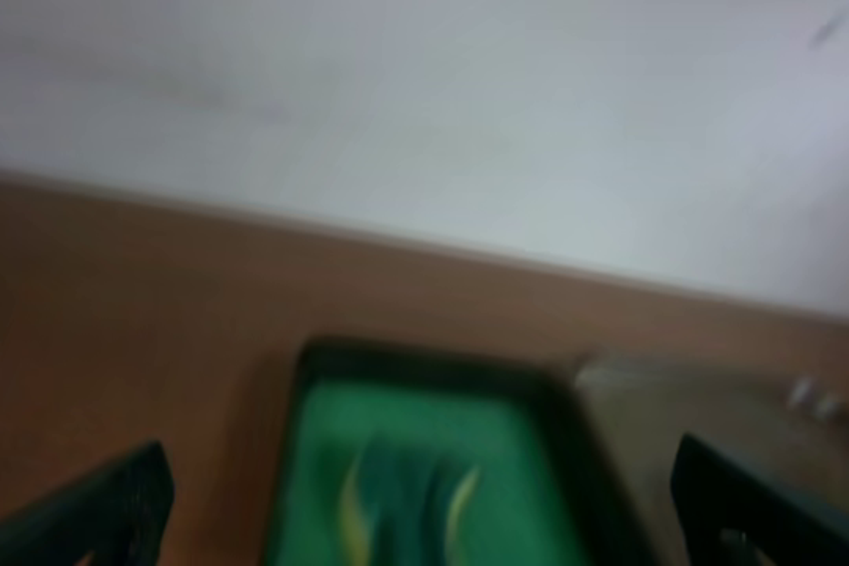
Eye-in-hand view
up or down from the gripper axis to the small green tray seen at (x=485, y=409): Down
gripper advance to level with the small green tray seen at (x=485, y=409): 23 centimeters
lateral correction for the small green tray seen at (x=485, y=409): Right
